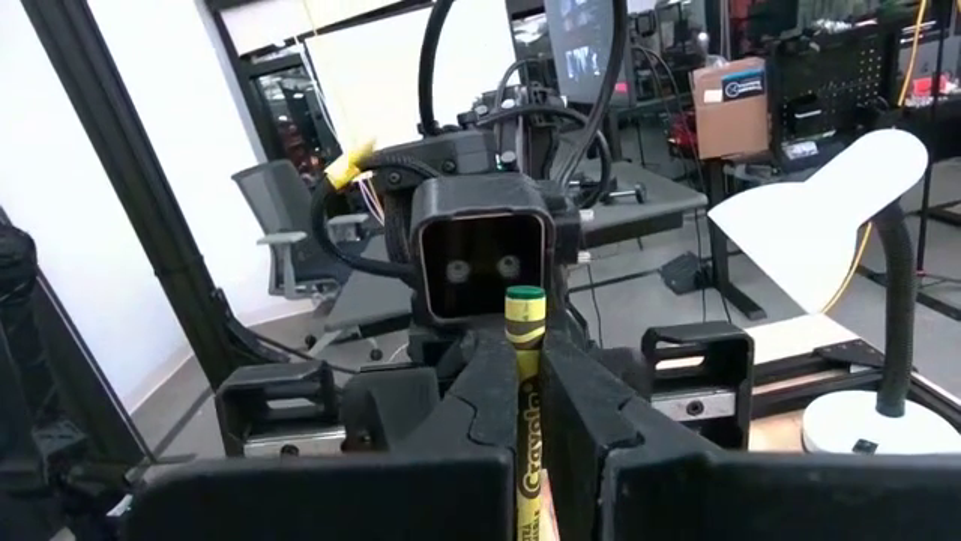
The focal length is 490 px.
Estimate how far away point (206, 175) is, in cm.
293.5
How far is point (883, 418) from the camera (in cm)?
48.9
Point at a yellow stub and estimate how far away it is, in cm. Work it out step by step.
Location: (341, 172)
Edges: (330, 181), (373, 145)
Span in the image = √((373 - 330)² + (181 - 145)²) = 56 px
Actual span ≈ 2.7 cm
Depth = focal length · actual span / span in the image = 490 · 2.7 / 56 = 23.6 cm
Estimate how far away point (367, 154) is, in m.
0.235
